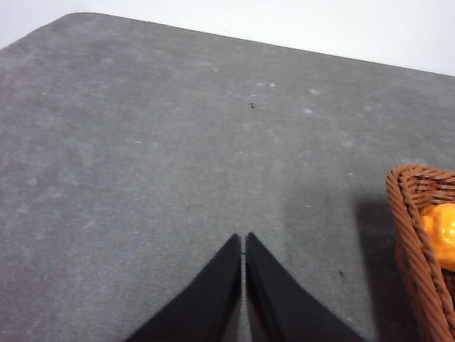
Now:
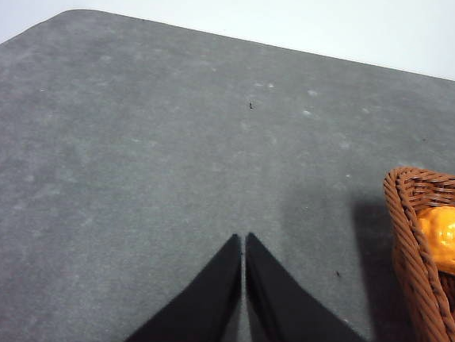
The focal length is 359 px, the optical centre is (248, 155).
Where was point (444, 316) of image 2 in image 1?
[447, 314]
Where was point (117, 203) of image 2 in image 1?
[120, 205]
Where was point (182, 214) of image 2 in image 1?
[184, 215]
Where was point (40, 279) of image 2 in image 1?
[43, 282]
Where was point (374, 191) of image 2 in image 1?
[377, 189]
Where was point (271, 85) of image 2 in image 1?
[272, 84]
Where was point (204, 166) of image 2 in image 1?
[205, 166]
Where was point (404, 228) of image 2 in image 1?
[407, 226]
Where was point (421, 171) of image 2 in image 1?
[423, 168]
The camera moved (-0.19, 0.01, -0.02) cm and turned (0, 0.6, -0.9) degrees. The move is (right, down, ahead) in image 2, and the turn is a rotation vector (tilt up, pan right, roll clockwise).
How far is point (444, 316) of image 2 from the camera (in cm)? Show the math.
Match in image 1: (447, 314)
Lens distortion: small
Corrected for the turn = (447, 314) rotated by (0, -0.6, 0.9) degrees = (440, 316)
Disparity in x = 440 - 444 = -4 px, too small to triangulate
Estimated depth ≈ 18.6 cm
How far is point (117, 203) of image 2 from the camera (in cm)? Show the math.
Match in image 1: (120, 205)
Lens distortion: small
Corrected for the turn = (120, 205) rotated by (0, -0.6, 0.9) degrees = (115, 203)
Disparity in x = 115 - 117 = -2 px, too small to triangulate
Estimated depth ≈ 29.4 cm
